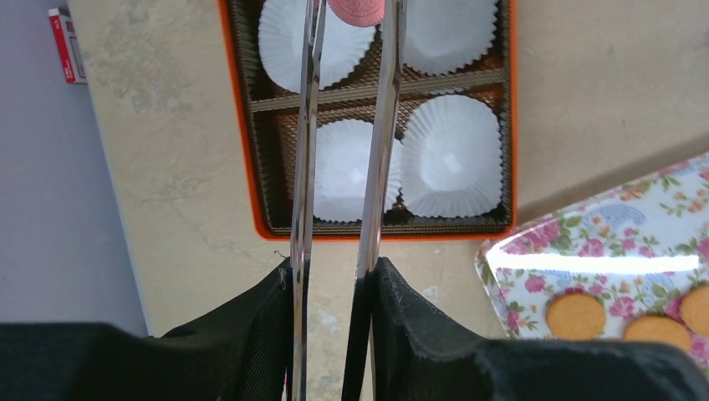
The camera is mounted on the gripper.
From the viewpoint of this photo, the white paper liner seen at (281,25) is 0.288 m away.
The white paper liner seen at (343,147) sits 0.309 m from the camera.
